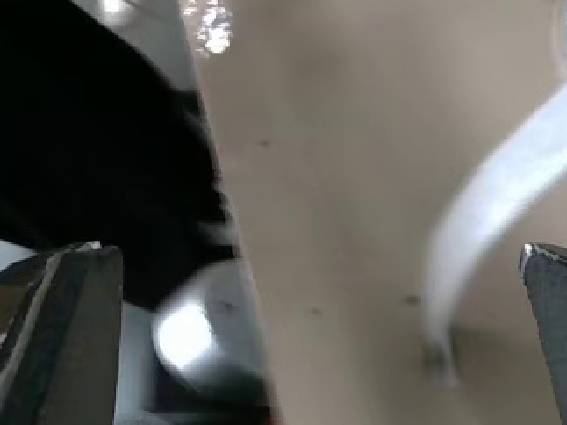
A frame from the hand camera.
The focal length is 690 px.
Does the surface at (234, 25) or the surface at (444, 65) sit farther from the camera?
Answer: surface at (234, 25)
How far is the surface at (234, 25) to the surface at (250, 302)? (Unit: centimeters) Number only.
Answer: 12.9
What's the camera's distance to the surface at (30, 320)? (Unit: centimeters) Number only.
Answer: 6.9
